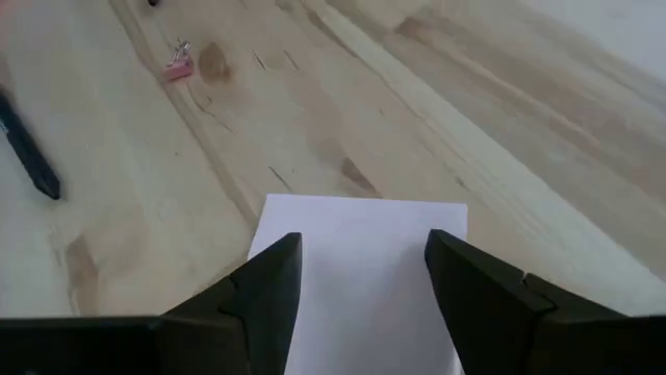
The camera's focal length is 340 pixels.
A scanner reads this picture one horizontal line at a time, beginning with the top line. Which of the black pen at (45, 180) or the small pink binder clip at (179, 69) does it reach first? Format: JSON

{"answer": "the small pink binder clip"}

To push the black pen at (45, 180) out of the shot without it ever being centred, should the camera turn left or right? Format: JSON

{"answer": "right"}

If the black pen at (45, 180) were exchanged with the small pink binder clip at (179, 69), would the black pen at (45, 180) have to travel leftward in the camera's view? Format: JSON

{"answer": "no"}

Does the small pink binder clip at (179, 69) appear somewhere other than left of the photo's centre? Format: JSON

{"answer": "no"}

